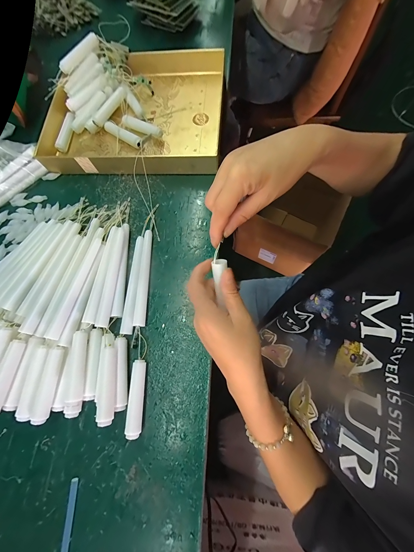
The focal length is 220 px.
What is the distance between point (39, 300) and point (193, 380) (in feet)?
0.779

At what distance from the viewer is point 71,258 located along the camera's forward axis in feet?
1.082

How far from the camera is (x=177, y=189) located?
38.6cm

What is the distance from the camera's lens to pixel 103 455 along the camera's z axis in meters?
0.283

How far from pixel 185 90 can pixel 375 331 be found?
0.525 metres

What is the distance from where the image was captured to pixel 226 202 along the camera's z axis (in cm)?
21.0

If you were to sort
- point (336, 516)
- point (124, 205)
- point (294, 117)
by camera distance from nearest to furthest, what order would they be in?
1. point (336, 516)
2. point (124, 205)
3. point (294, 117)

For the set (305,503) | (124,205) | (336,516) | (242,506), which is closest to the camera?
(336,516)

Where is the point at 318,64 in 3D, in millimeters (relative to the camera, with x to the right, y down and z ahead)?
(360, -685, 721)

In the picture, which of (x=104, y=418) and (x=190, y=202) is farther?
(x=190, y=202)

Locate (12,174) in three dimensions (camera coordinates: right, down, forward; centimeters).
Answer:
(-33.3, -17.3, 38.1)

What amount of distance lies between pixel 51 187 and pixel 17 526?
1.578ft

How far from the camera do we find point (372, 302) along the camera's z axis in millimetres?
223

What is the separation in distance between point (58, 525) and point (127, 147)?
1.832 ft

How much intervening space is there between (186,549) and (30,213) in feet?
1.716

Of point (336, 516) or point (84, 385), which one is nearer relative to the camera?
point (336, 516)

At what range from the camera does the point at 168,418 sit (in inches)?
11.48

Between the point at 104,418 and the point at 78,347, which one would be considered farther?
the point at 78,347

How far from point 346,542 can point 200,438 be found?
0.159m

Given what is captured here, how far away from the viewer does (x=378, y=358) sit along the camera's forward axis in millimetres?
195

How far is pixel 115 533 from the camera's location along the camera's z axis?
26.1cm

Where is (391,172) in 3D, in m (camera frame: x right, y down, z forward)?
(0.234, -0.131, 0.283)

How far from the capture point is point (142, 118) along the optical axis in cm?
42.3
